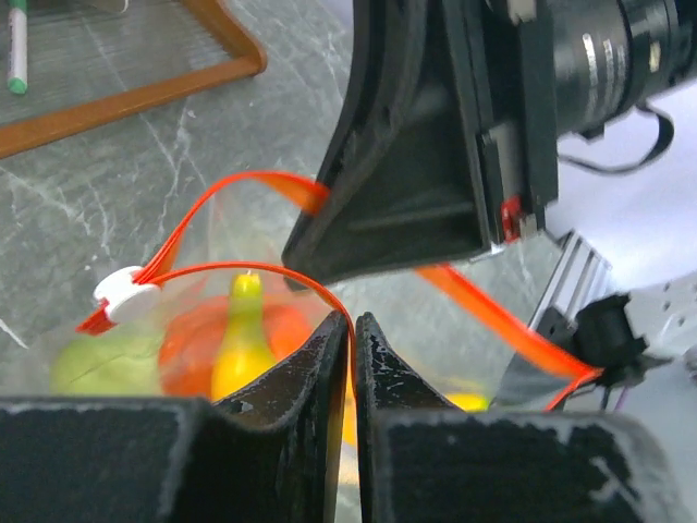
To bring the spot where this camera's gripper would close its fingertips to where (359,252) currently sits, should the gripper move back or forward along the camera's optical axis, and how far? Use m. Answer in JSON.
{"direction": "forward", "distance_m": 0.029}

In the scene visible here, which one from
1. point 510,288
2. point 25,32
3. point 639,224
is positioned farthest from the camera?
point 639,224

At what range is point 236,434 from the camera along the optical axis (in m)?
0.040

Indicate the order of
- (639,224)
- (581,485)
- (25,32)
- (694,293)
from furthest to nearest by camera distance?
(639,224) > (25,32) > (694,293) > (581,485)

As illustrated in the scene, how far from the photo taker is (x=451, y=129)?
144 millimetres

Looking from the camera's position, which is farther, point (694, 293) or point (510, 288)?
point (510, 288)

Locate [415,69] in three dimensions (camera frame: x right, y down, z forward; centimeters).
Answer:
(1.8, -5.2, 12.7)

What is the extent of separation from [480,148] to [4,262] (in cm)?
36.6

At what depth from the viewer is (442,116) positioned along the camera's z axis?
0.464 feet

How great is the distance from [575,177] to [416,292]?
0.362 metres

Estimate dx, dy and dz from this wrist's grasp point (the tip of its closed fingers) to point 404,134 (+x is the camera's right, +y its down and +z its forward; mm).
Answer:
(17, -58, -4)

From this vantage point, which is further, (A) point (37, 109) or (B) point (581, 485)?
(A) point (37, 109)

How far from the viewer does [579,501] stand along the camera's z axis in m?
0.029

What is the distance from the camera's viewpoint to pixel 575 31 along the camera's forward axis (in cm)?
13.7

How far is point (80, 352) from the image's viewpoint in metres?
0.346

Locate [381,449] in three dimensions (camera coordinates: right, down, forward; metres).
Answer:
(0.002, 0.013, 0.032)

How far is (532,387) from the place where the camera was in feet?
1.732

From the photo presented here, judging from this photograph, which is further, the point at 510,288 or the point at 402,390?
the point at 510,288

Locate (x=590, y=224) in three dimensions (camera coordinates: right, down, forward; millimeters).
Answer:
(390, -59, 734)

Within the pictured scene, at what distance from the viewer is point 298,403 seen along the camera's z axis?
0.076 metres

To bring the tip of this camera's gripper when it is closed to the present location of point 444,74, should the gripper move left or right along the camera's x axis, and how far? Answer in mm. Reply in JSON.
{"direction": "right", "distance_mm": 26}

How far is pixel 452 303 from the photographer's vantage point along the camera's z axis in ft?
1.812

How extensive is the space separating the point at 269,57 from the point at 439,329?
0.405 meters

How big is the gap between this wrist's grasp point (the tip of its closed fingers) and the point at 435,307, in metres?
0.400

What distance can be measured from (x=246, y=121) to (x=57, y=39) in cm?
19.2

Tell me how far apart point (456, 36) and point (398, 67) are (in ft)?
0.066

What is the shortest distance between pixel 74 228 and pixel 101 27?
247 mm
